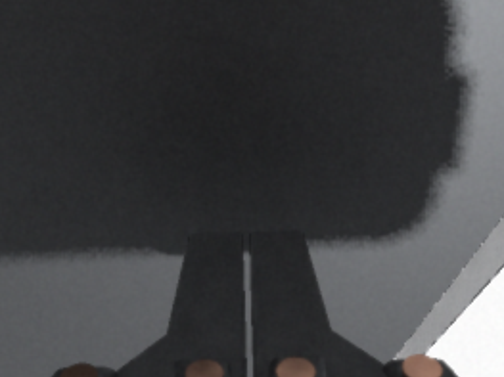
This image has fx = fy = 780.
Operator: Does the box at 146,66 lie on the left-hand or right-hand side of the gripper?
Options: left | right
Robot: left
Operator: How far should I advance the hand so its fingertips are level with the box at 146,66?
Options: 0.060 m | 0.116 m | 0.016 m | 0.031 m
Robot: 0.016 m
